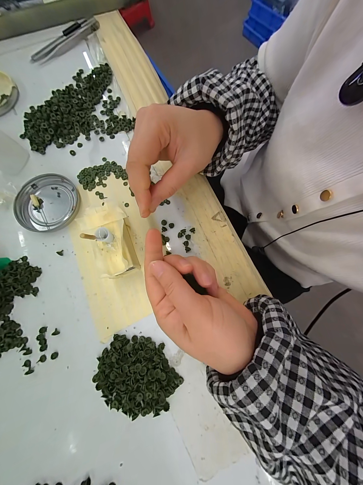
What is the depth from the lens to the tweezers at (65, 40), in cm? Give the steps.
Opposite edges: (30, 60), (96, 19)
True size parallel to the image plane ≈ 13.0 cm
Size in pixels = √((96 − 30)² + (60 − 19)²) = 78 px
Focal length ≈ 170 px
Depth = focal length × true size ÷ size in pixels = 170 × 13.0 ÷ 78 = 28.3 cm
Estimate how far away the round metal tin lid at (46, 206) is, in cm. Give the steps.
Opposite edges: (13, 204), (80, 203)
True size parallel to the image plane ≈ 8.8 cm
Size in pixels = √((80 − 13)² + (204 − 203)²) = 67 px
Depth = focal length × true size ÷ size in pixels = 170 × 8.8 ÷ 67 = 22.3 cm
